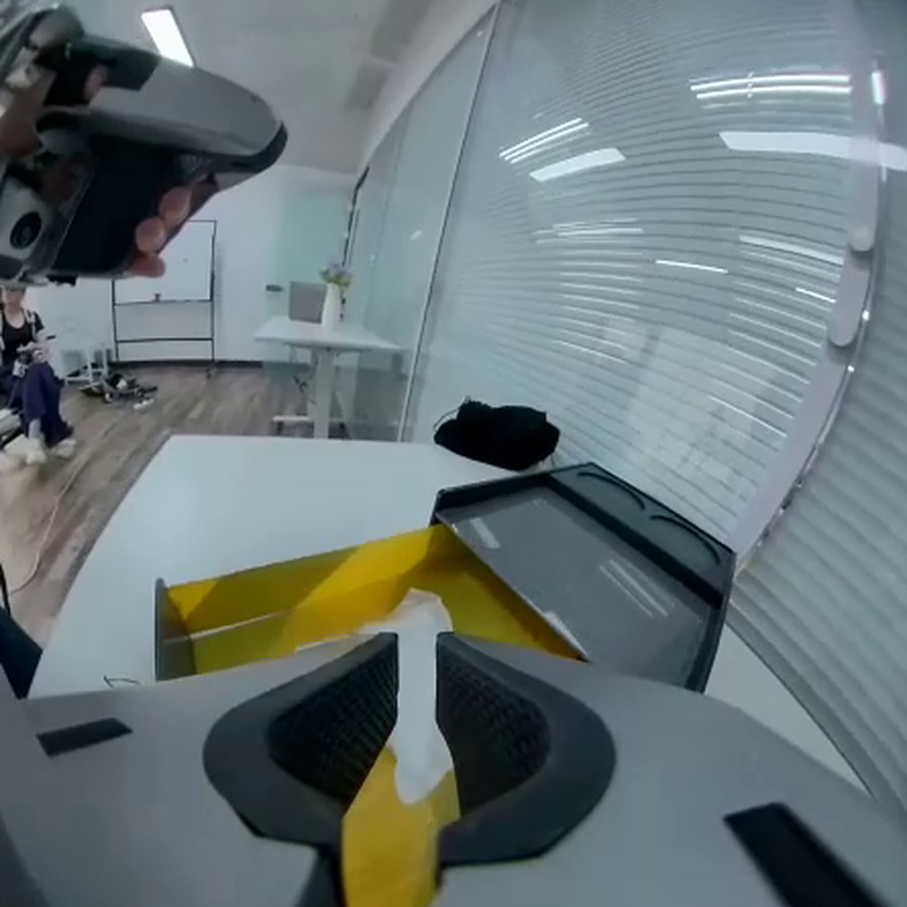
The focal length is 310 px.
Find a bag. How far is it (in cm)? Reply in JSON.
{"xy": [504, 437], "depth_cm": 47.5}
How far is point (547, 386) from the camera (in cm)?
55.1
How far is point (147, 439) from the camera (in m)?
1.643
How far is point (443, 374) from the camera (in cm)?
94.4
